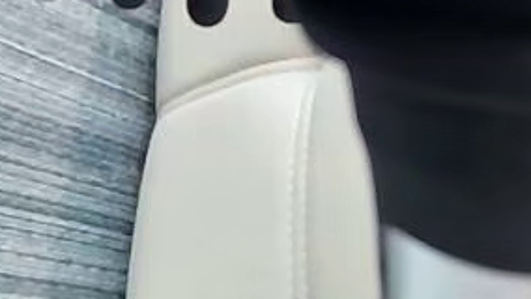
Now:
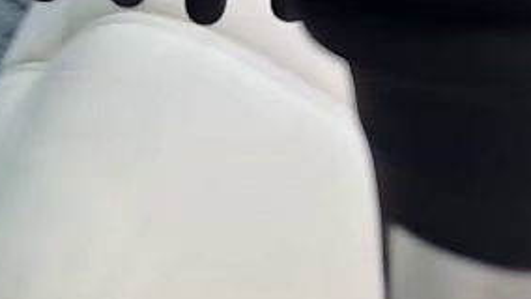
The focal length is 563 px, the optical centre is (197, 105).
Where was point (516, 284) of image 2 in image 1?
on the gripper
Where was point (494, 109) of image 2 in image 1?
on the gripper
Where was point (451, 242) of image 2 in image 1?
on the gripper
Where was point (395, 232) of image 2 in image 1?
on the gripper
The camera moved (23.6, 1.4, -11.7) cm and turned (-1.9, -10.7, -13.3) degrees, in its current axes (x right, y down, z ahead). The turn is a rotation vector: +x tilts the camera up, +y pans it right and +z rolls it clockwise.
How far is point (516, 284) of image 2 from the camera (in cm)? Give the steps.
Same point in image 1: it moves with the camera, so can't triangulate
Depth by eye ≈ 6.0 cm
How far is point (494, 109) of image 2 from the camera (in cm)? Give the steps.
Same point in image 1: it moves with the camera, so can't triangulate
Depth by eye ≈ 5.1 cm
